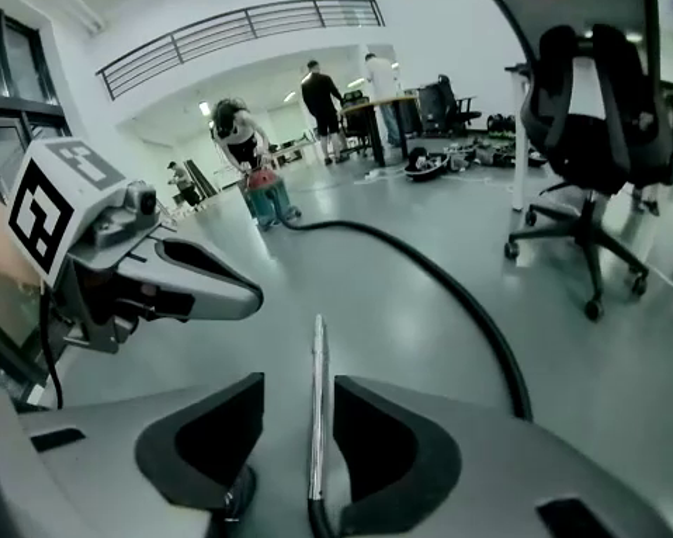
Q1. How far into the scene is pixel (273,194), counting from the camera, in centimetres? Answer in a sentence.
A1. Pixel (273,194) appears at a camera distance of 154.4 cm.

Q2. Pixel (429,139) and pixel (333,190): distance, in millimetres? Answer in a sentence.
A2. As the crow flies, pixel (429,139) to pixel (333,190) is 3053 mm.

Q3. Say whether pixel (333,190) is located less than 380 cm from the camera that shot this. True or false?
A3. true

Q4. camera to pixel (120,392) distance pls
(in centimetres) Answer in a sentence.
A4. From where the picture was taken, pixel (120,392) is about 56.7 cm away.

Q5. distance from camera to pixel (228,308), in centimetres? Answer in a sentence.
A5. Pixel (228,308) has a depth from the camera of 13.4 cm.

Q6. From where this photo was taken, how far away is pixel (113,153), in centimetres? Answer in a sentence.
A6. From where the picture was taken, pixel (113,153) is about 206.4 cm away.

